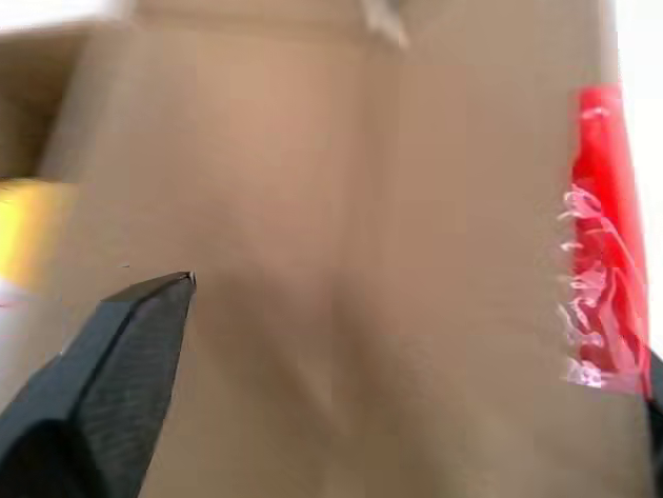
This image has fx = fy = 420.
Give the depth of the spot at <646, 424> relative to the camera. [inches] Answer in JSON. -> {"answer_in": 2.4}
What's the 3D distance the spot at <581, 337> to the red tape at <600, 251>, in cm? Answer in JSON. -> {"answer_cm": 1.6}
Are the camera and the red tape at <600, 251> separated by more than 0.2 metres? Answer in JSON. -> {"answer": false}
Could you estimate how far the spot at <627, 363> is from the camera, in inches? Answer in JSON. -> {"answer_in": 2.5}
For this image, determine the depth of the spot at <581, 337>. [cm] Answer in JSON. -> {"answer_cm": 7.1}
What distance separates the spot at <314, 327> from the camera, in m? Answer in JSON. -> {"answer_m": 0.118}
